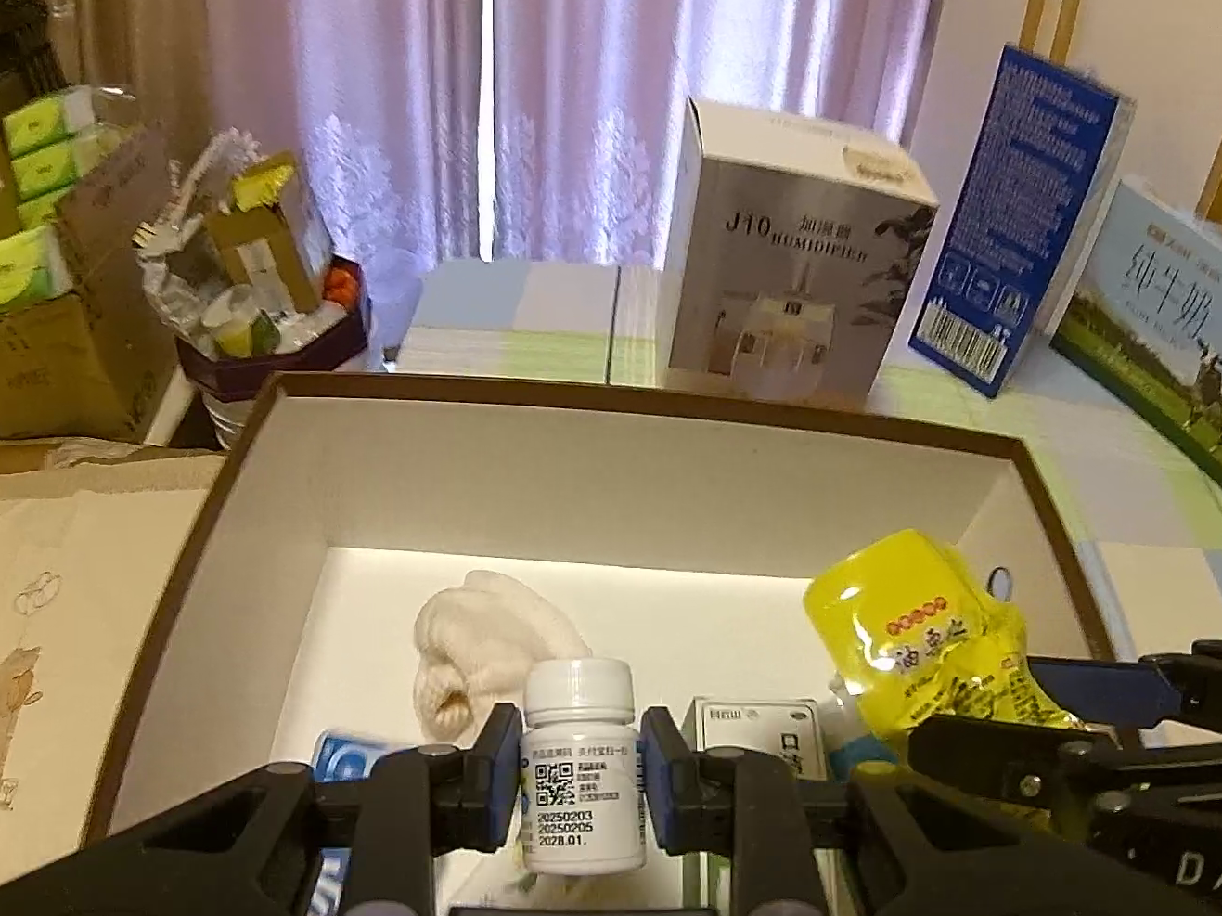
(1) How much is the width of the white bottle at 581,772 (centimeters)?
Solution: about 2.1 centimeters
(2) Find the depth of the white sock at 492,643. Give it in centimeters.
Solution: about 24.8 centimeters
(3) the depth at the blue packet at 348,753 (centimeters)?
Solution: about 23.9 centimeters
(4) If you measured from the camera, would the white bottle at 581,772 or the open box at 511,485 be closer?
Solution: the white bottle
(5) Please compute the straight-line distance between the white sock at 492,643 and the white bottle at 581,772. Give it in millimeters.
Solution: about 133 millimeters
